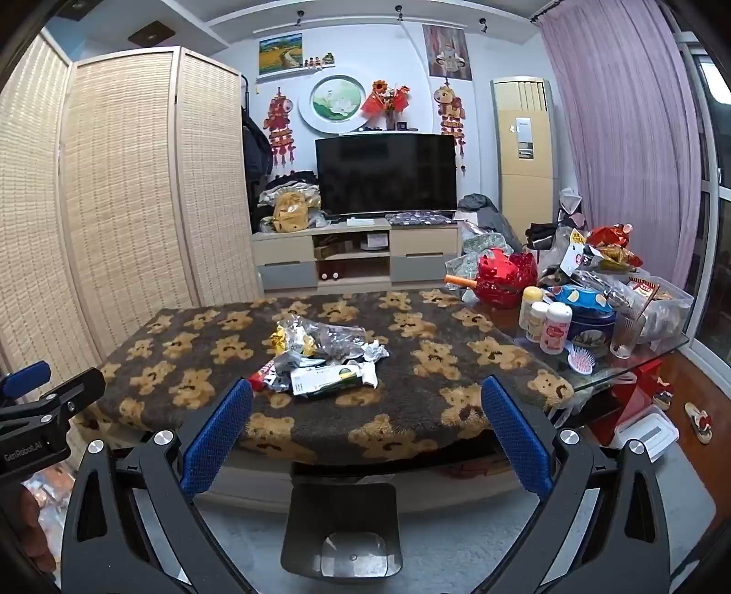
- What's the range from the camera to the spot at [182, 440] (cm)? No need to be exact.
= 7
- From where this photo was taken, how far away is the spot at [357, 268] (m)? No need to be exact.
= 2.00
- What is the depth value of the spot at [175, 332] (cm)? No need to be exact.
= 70
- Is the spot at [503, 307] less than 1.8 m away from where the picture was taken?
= yes
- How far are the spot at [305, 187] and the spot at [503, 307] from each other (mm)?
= 1729
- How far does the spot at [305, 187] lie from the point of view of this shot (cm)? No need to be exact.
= 196
